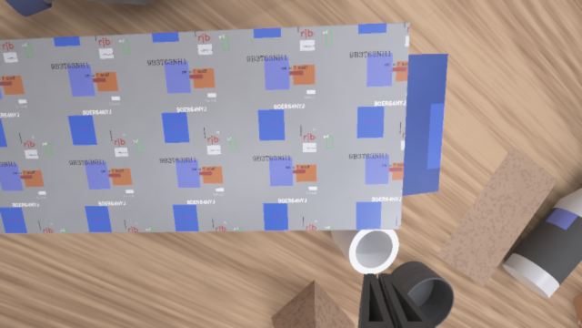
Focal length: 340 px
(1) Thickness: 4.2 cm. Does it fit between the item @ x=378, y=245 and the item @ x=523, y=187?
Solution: Yes
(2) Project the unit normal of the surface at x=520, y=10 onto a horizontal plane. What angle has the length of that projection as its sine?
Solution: 0 deg
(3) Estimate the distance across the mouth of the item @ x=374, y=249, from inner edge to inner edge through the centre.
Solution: 3.1 cm
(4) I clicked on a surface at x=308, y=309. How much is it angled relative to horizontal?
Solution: 90 deg
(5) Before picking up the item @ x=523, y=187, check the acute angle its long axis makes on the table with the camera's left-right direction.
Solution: 55 deg
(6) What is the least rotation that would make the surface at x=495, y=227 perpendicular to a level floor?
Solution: 78 deg
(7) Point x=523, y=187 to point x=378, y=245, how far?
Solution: 16.5 cm
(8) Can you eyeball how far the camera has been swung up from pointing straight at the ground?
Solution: 20 deg
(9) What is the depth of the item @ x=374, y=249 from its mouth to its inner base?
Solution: 3.5 cm
